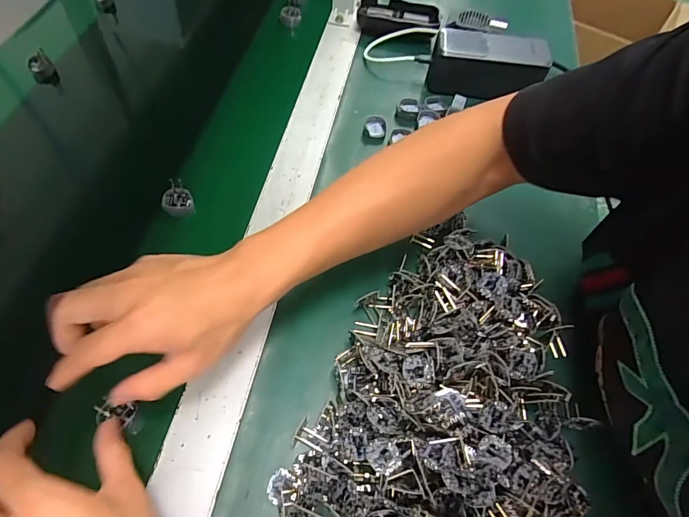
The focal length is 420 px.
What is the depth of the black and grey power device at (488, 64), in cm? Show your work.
Endpoints: (430, 59), (549, 71)
Physical span ≈ 14.4 cm
Span in the image = sqrt((549 - 430)^2 + (71 - 59)^2) = 120 px
Depth = focal length * physical span / span in the image = 420 * 14.4 / 120 = 50.4 cm
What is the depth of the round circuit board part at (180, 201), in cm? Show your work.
Endpoints: (179, 180), (179, 217)
Physical span ≈ 3.7 cm
Span in the image = 217 - 180 = 37 px
Depth = focal length * physical span / span in the image = 420 * 3.7 / 37 = 42.0 cm
